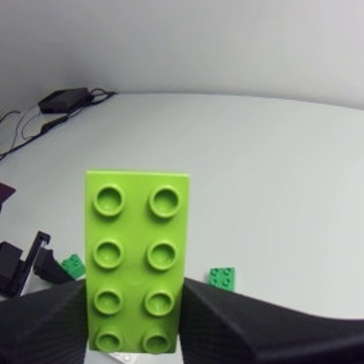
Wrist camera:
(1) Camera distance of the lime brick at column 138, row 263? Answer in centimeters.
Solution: 9.7
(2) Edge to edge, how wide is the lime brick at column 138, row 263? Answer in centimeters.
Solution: 3.2
